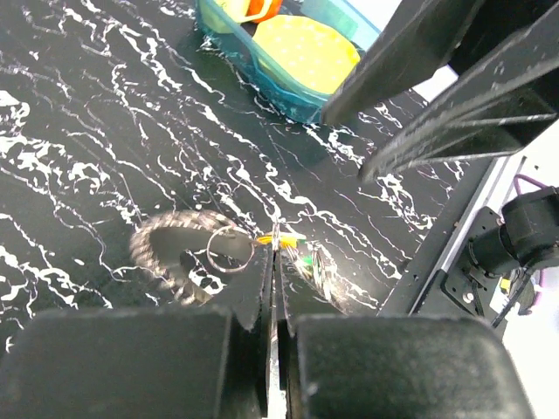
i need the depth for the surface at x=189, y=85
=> ~514 millimetres
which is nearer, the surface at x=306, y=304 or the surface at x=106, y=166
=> the surface at x=306, y=304
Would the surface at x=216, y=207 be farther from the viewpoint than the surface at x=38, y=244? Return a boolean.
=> true
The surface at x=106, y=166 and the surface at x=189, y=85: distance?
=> ~185 millimetres
